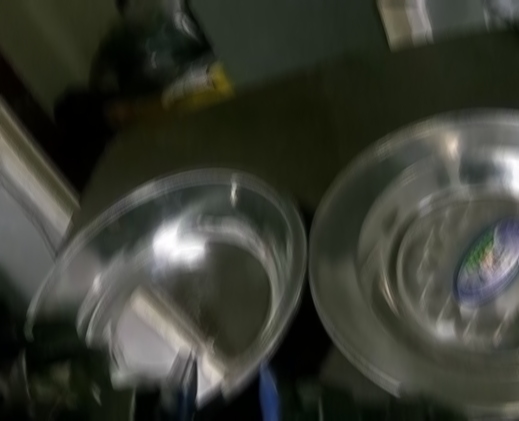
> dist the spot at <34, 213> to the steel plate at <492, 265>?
0.875 meters
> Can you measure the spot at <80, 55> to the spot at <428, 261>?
1.710 meters
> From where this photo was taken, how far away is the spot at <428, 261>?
0.185 meters
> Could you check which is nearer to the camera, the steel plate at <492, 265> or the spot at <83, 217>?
the steel plate at <492, 265>
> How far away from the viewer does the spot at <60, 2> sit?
1.452 meters
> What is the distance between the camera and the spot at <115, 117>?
1.572 meters
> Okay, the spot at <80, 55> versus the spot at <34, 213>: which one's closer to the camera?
the spot at <34, 213>
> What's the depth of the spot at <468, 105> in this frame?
0.257 meters
